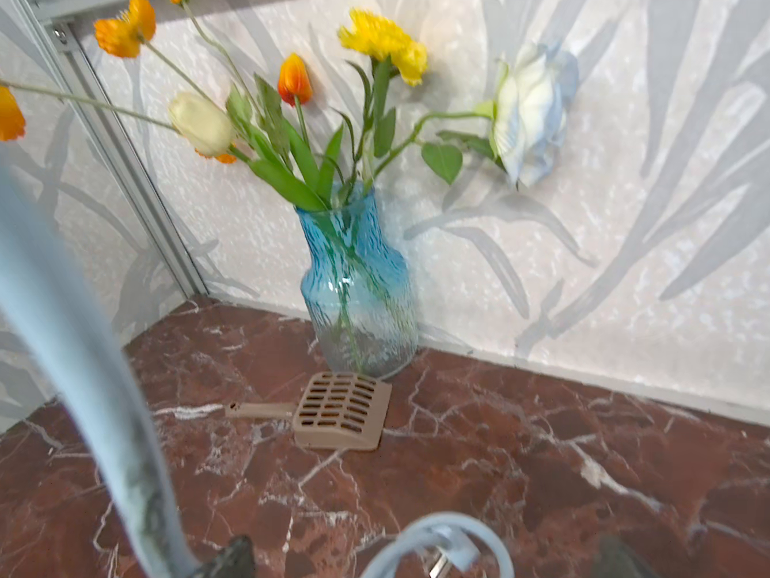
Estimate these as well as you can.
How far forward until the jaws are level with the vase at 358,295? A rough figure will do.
330 millimetres
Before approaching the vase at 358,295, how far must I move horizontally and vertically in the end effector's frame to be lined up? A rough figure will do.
left 71 millimetres; down 69 millimetres
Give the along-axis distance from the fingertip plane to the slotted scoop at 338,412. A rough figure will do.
268 millimetres
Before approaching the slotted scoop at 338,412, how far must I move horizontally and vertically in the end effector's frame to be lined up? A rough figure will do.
left 89 millimetres; down 168 millimetres
